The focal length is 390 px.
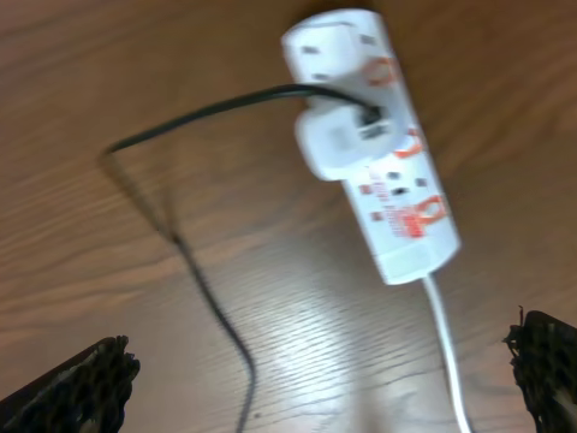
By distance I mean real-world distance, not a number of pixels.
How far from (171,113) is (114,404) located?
26.1 centimetres

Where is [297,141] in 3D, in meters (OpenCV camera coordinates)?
(0.008, -0.060, 0.313)

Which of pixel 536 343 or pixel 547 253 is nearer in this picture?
pixel 536 343

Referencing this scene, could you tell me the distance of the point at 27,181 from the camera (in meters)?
0.34

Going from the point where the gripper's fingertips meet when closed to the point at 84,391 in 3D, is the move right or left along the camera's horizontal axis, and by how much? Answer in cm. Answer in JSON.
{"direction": "left", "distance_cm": 4.7}

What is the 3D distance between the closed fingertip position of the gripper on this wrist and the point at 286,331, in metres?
0.27

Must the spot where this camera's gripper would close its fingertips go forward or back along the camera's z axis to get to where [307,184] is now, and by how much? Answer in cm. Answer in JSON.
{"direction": "forward", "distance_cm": 22.5}

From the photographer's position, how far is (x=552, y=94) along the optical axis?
0.29m

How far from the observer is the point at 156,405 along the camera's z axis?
0.38 meters

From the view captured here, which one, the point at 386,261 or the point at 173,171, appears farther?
the point at 173,171

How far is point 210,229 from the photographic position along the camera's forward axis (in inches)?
13.21

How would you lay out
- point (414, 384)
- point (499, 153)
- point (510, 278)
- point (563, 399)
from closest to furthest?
1. point (563, 399)
2. point (499, 153)
3. point (510, 278)
4. point (414, 384)

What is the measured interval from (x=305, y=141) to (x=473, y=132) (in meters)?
0.14

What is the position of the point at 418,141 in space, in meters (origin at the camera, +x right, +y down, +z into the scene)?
(0.097, -0.056, 0.285)

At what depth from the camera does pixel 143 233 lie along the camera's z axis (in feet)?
1.12

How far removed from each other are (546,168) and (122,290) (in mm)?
375

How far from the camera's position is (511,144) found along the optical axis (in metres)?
0.30

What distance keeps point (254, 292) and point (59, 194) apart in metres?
0.19

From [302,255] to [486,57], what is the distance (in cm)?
21.3

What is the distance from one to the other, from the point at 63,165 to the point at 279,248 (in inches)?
7.63

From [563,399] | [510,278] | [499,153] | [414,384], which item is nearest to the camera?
[563,399]

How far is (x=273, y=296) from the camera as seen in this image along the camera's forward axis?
0.34m

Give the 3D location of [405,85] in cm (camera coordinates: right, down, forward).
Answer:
(9.1, -10.1, 29.7)

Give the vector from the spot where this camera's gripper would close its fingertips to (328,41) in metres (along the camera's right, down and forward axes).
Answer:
(0.024, -0.156, 0.173)

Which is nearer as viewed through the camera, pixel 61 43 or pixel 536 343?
pixel 536 343

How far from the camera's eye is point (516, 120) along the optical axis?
29.5 cm

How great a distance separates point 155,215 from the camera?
13.28 inches
